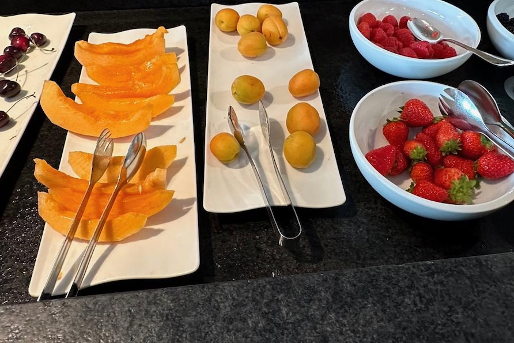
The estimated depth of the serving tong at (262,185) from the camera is 58.4 centimeters.
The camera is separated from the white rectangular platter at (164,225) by 55.6 centimeters.
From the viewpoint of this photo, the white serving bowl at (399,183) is 60.9 centimeters away.
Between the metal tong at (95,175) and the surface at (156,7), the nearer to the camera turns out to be the metal tong at (95,175).
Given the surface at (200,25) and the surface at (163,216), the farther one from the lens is the surface at (200,25).
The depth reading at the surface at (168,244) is 53.8 centimeters.
